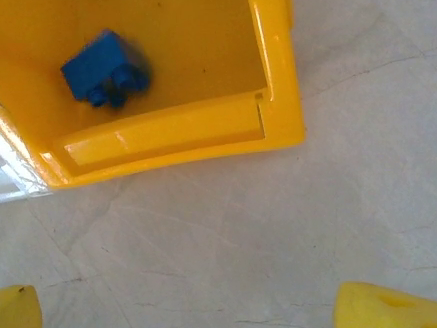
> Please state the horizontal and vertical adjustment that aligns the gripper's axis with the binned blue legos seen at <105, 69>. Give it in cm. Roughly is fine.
Correction is 4 centimetres left and 3 centimetres up.
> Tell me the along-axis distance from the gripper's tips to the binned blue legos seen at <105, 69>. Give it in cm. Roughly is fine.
Looks like 11 centimetres.
